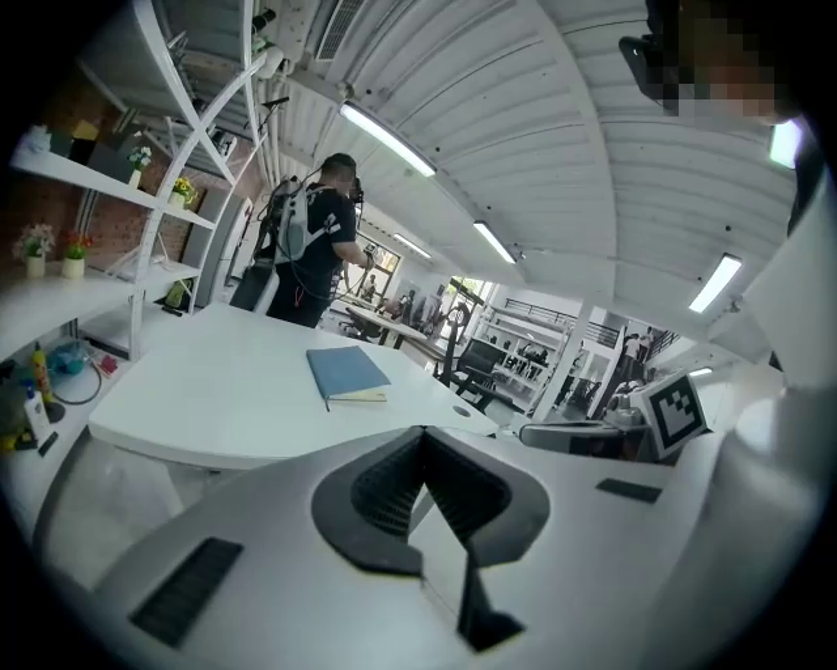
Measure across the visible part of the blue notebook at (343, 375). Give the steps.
Physical size ≈ 14.9 cm
Edges: (316, 379), (381, 370)
Size in pixels = √((381 − 316)² + (379 − 370)²) = 66 px
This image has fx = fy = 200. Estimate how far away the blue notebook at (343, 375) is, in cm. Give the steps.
Distance from the camera = focal length × physical size ÷ size in pixels = 200 × 14.9 ÷ 66 = 45.2 cm
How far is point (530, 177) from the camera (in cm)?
171.5
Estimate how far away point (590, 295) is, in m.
3.304
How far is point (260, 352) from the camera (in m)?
0.374
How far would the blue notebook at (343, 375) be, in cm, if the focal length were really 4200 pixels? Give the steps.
Distance from the camera = focal length × physical size ÷ size in pixels = 4200 × 14.9 ÷ 66 = 948.2 cm
